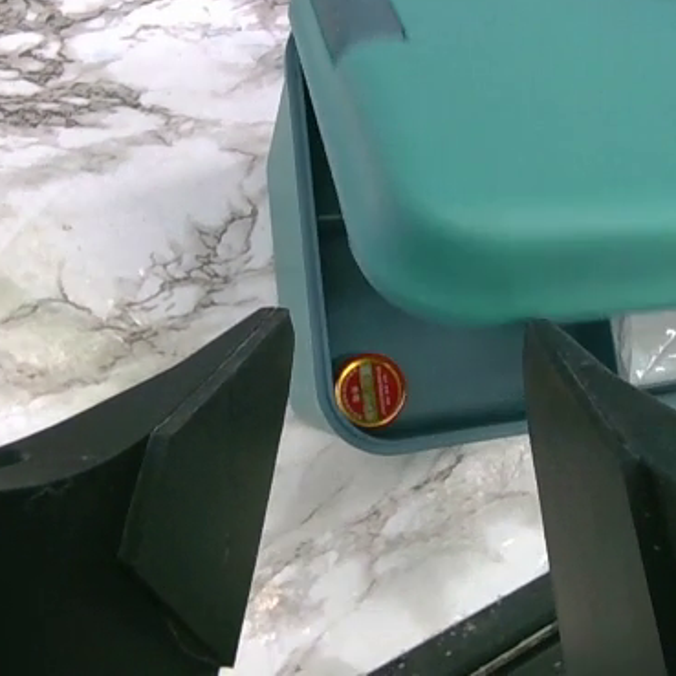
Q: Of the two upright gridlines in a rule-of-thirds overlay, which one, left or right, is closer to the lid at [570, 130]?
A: right
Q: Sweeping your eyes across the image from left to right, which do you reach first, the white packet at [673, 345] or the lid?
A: the lid
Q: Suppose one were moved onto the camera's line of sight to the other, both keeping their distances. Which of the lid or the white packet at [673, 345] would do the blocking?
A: the lid
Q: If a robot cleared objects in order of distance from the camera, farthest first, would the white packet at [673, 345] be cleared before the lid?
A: yes
